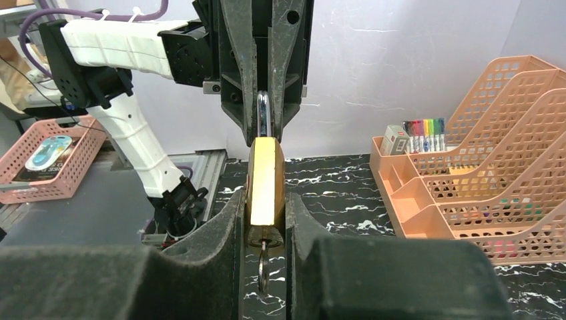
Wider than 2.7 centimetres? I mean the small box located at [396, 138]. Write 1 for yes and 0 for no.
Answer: 1
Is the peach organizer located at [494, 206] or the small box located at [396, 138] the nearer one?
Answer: The peach organizer
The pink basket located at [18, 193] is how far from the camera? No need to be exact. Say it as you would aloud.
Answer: Seventy-six centimetres
